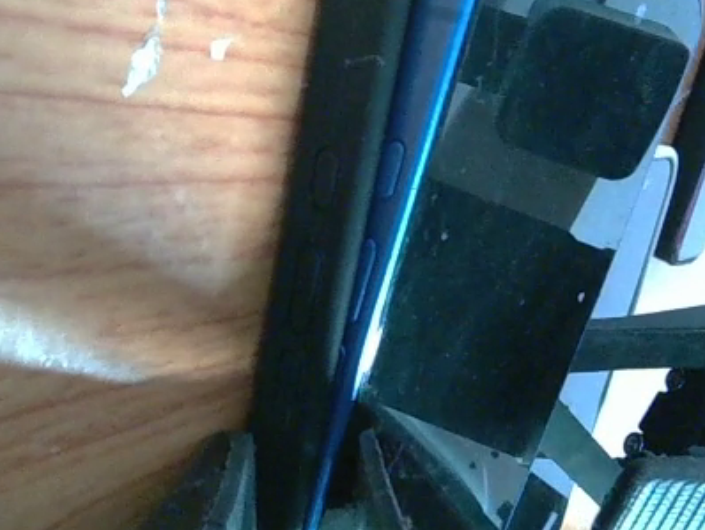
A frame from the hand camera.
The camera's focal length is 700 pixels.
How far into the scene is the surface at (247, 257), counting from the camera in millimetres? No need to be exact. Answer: 85 millimetres
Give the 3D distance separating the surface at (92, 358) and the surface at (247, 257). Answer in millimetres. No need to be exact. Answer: 23 millimetres
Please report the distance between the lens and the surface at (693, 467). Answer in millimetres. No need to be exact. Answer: 109 millimetres
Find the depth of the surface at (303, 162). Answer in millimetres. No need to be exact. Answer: 86 millimetres
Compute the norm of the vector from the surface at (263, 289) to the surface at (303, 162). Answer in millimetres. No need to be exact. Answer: 18 millimetres
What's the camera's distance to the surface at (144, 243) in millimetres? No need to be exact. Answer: 71 millimetres
